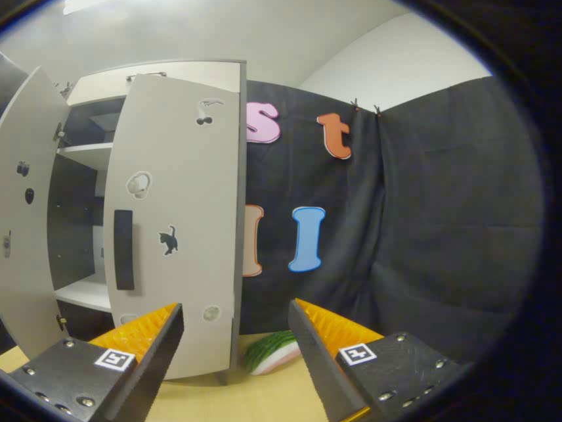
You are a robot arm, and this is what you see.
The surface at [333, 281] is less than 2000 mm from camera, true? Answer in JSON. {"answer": true}
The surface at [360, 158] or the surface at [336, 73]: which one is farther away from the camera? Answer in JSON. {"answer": "surface at [336, 73]"}
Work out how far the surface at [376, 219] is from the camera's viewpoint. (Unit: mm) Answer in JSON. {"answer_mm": 1026}
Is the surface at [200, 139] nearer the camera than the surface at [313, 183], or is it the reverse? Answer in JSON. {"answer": "surface at [200, 139]"}
